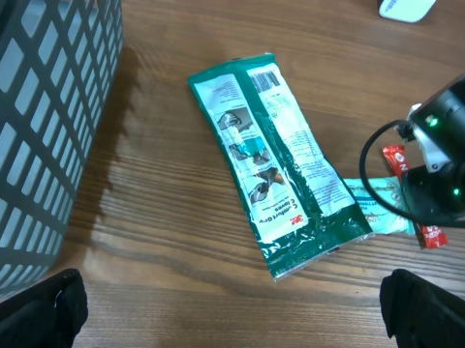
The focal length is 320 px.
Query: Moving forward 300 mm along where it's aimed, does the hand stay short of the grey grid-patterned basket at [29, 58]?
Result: Nope.
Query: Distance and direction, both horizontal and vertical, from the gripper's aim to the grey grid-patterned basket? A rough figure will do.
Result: Left by 127 mm; up by 53 mm.
